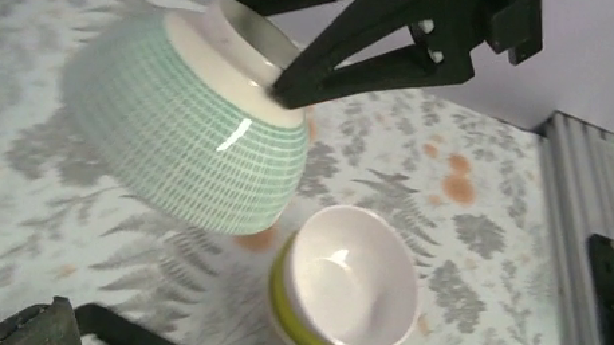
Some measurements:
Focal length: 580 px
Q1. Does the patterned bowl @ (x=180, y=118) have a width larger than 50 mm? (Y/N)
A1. Y

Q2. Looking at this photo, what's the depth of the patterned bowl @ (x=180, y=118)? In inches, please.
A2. 8.0 in

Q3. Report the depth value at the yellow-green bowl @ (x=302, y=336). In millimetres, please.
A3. 397 mm

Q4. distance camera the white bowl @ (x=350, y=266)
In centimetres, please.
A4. 46.8 cm

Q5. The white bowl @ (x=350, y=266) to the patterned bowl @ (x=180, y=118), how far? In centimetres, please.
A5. 29.5 cm

